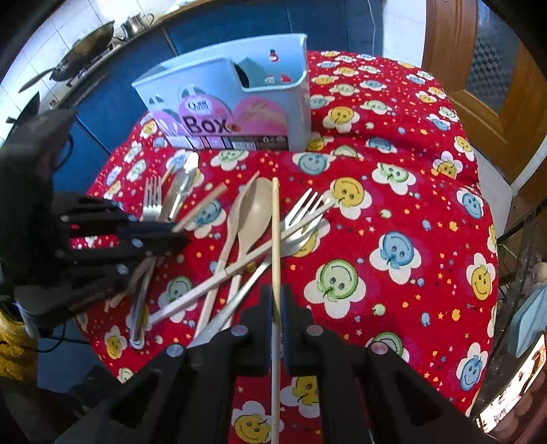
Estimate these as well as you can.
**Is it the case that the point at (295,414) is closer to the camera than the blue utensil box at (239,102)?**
yes

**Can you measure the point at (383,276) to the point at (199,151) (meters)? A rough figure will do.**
about 0.23 m

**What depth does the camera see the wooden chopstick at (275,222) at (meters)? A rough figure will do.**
about 0.14 m

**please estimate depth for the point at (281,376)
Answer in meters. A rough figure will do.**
about 0.11 m

